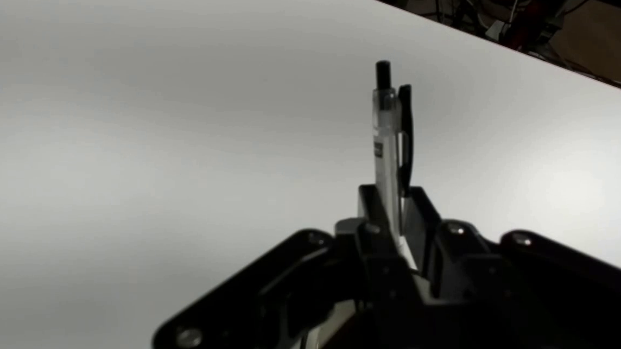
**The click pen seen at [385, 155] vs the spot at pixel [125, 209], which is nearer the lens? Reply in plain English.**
The click pen seen at [385, 155] is closer.

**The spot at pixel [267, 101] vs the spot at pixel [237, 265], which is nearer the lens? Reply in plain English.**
The spot at pixel [237, 265] is closer.

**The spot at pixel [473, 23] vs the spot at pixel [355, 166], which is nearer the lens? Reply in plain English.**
The spot at pixel [355, 166] is closer.

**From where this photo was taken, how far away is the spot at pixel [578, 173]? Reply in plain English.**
It's roughly 341 millimeters from the lens.

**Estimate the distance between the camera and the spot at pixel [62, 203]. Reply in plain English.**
Approximately 314 millimeters.

